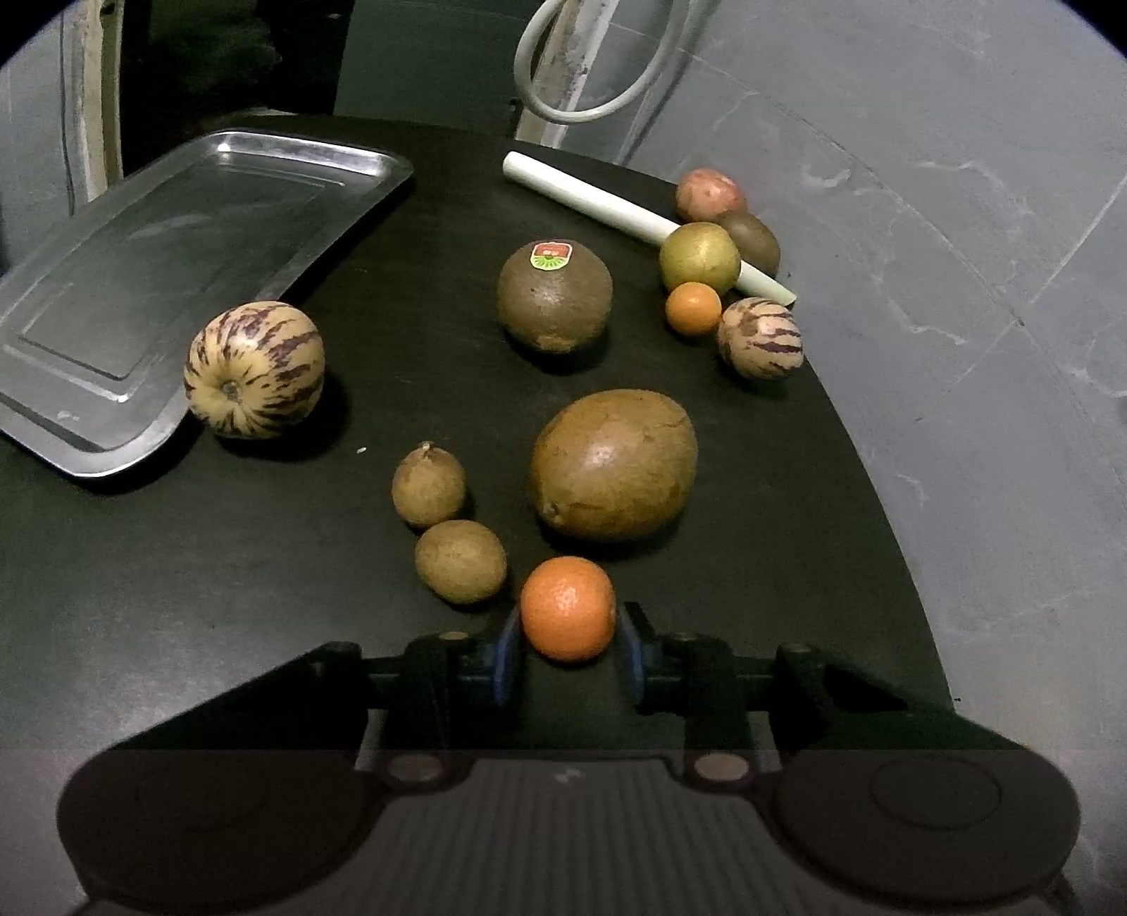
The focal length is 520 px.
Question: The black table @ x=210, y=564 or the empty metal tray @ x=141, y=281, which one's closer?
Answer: The closer one is the black table.

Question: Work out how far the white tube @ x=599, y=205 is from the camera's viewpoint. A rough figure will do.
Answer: I'd estimate 35 cm.

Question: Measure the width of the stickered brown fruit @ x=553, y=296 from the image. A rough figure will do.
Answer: About 6 cm, judging by the image.

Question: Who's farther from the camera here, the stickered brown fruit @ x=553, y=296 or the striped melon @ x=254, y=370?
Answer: Looks like the stickered brown fruit.

